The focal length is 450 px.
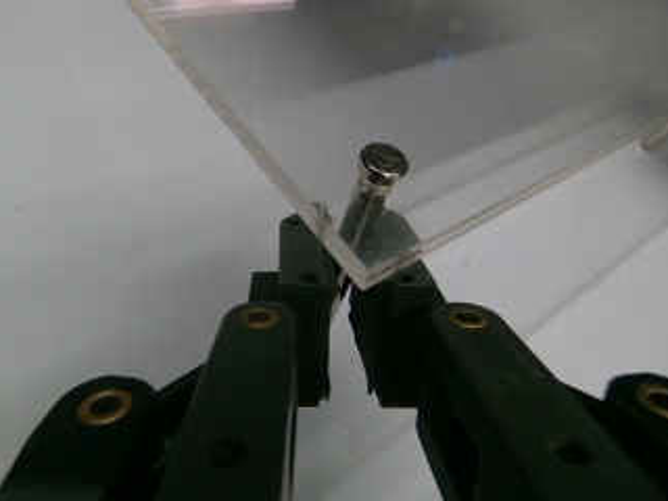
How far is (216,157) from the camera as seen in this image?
147 mm

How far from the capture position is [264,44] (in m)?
0.17

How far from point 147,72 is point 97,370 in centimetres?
10.3

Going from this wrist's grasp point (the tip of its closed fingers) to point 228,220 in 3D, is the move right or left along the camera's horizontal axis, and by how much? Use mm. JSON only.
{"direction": "left", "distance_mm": 31}

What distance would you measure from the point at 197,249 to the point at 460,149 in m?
0.11

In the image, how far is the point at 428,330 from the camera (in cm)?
7.6

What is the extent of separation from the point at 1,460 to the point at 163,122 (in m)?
0.10

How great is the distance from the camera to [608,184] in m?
0.21

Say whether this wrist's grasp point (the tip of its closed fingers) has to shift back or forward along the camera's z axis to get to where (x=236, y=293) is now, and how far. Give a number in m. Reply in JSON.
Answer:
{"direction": "forward", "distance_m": 0.021}

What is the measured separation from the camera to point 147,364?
11.2 cm

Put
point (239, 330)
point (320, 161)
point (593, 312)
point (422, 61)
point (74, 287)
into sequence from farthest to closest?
point (422, 61) > point (593, 312) > point (320, 161) > point (74, 287) > point (239, 330)

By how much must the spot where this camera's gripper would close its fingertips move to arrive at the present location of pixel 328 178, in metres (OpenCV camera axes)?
(0.000, -0.019, 0.042)

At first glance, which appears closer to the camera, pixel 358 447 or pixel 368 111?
pixel 358 447

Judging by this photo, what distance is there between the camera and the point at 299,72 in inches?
6.73

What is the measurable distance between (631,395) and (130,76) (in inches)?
6.33

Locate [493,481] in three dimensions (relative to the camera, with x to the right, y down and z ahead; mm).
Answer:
(19, 28, 55)

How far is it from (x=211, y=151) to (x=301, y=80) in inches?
1.85

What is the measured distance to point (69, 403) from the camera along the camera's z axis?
0.06 metres

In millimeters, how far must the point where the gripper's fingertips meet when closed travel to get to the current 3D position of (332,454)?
58

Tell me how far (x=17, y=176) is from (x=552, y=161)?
0.20 metres

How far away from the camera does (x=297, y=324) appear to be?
0.260 feet

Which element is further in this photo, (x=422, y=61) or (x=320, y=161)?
(x=422, y=61)

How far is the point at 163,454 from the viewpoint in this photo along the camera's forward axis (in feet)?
0.20

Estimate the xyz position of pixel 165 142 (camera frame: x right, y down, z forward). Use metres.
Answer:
(-0.054, -0.035, 0.143)

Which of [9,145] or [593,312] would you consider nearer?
[9,145]

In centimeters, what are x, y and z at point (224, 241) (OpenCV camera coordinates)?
(-3.3, -0.3, 13.5)

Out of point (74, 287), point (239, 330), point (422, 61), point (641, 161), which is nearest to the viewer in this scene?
point (239, 330)
